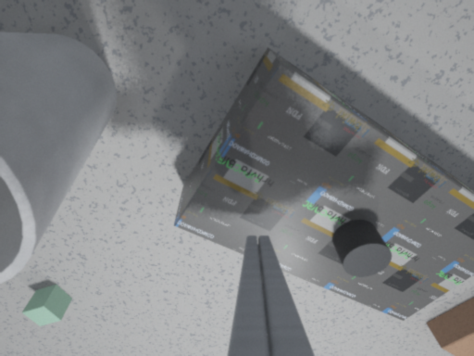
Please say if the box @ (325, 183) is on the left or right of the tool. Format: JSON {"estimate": "right"}
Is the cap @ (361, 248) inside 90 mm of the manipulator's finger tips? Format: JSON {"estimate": true}
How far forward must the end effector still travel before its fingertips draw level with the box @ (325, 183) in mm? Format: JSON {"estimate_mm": 23}
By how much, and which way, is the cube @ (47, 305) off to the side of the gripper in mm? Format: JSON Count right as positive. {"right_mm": -152}
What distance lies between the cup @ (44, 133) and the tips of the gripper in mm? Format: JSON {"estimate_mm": 91}
